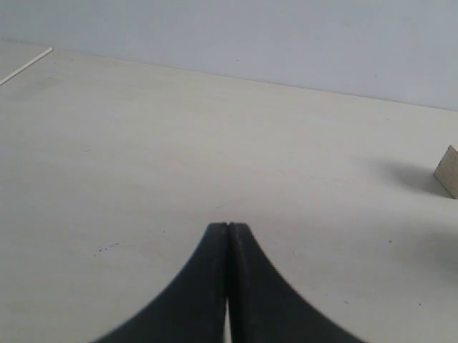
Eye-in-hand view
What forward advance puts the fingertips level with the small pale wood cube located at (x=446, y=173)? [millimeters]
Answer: 324
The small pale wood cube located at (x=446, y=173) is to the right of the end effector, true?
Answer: Yes
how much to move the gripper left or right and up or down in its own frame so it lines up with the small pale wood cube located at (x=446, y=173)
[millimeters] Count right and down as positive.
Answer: (282, 112)
